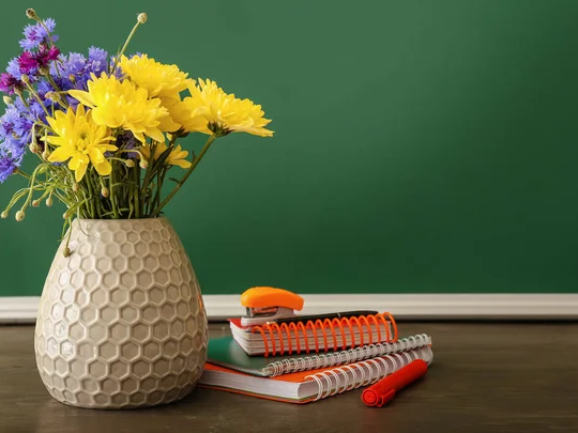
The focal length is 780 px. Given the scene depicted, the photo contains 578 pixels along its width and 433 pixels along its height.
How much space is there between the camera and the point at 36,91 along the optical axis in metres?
0.96

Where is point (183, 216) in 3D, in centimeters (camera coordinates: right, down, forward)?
(-23, 0, 175)

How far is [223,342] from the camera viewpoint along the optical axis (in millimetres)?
1226

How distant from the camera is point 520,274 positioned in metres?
1.76

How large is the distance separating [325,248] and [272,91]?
371 mm

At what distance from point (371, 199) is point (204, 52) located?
0.49 metres

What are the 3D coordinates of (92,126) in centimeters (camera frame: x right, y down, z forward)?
(-23, -10, 90)

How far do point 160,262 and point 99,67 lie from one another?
25cm

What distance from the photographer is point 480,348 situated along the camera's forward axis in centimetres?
143

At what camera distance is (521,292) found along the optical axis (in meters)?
1.76

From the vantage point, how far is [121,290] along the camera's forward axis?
37.6 inches

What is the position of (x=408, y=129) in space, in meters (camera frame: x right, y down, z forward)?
(0.27, -0.19, 1.74)

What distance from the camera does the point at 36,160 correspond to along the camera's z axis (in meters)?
1.73

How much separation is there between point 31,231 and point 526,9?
1.20 metres

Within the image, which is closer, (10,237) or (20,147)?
(20,147)

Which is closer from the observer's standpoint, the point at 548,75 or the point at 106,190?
the point at 106,190

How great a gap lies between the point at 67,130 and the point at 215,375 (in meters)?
0.41

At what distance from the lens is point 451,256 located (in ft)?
5.75

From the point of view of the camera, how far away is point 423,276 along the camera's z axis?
1756 mm

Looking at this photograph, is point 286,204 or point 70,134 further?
point 286,204

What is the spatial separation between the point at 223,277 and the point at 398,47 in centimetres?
65
